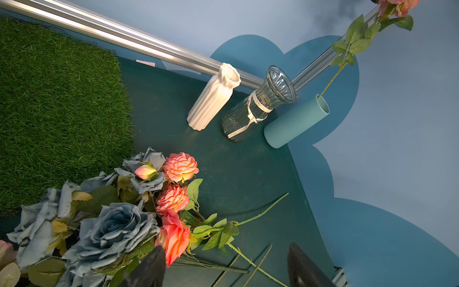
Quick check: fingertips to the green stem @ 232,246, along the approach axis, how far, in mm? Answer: 186
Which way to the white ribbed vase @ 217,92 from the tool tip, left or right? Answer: left
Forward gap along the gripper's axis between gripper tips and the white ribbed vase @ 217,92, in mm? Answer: 296
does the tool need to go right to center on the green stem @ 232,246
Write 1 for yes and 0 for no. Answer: 1
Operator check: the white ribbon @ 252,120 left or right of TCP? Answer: right
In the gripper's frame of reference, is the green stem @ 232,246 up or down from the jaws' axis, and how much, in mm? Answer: down: 260
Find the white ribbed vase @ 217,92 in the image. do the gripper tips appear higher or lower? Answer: lower
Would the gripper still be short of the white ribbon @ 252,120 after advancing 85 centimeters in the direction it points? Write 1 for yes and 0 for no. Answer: 0
